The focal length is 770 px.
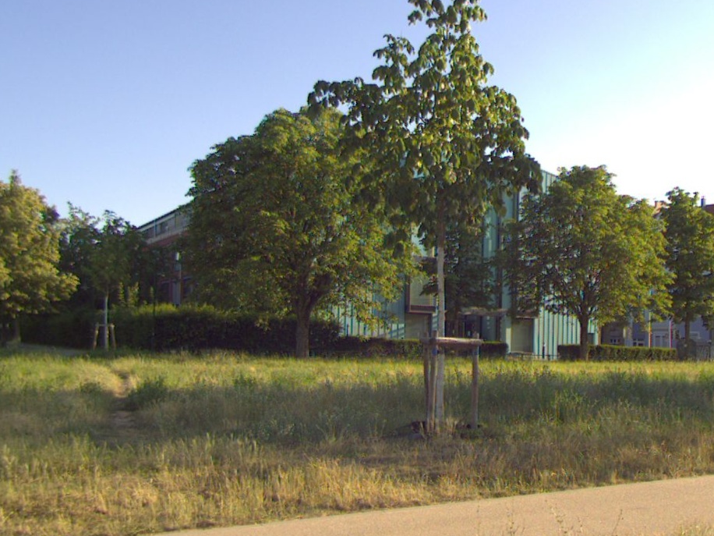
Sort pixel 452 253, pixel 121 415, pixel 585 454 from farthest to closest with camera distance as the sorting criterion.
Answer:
pixel 452 253
pixel 121 415
pixel 585 454

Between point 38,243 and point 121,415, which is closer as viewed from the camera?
point 121,415

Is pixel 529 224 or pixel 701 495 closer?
pixel 701 495

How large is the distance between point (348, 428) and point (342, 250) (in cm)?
2144

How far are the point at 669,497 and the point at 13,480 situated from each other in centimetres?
569

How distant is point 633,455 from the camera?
8092 mm

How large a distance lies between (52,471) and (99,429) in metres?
4.03

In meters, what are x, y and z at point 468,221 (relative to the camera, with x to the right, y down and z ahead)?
(1.52, -0.61, 10.35)

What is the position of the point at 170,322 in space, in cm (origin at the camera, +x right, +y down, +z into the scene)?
(-894, 258, 3806)

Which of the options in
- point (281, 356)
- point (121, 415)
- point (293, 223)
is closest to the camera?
point (121, 415)

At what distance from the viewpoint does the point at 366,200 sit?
9.67 metres

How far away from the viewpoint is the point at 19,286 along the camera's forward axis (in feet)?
133

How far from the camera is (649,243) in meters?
39.7

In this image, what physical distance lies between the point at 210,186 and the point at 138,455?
2645 centimetres

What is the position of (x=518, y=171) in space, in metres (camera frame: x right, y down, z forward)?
(1.82, -1.04, 8.59)

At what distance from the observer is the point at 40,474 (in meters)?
6.67

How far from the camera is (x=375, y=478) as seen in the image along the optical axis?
280 inches

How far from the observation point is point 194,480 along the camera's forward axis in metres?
6.72

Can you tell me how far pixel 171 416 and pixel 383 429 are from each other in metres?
3.30

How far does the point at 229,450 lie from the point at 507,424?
3.96 metres

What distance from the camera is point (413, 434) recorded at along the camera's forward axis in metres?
8.76

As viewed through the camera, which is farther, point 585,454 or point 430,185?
point 430,185

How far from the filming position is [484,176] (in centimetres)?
883
